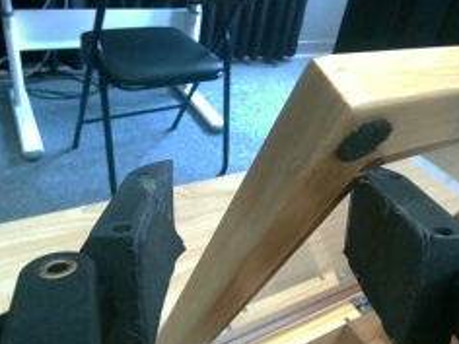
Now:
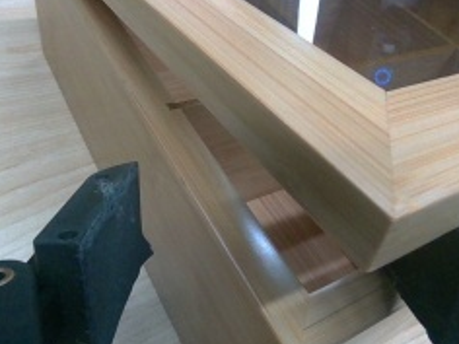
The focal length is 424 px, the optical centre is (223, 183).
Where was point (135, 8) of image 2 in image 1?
out of view
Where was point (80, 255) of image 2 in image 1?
on the gripper
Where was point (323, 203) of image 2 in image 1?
on the gripper
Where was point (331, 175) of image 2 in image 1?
on the gripper
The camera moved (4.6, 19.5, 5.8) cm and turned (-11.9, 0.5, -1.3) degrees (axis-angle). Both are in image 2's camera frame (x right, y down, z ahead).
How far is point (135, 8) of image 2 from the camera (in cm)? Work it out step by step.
Match in image 1: out of view, so can't triangulate
Depth by eye ≈ 10.0 cm
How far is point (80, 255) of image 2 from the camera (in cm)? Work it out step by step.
Match in image 1: it moves with the camera, so can't triangulate
Depth by eye ≈ 6.8 cm
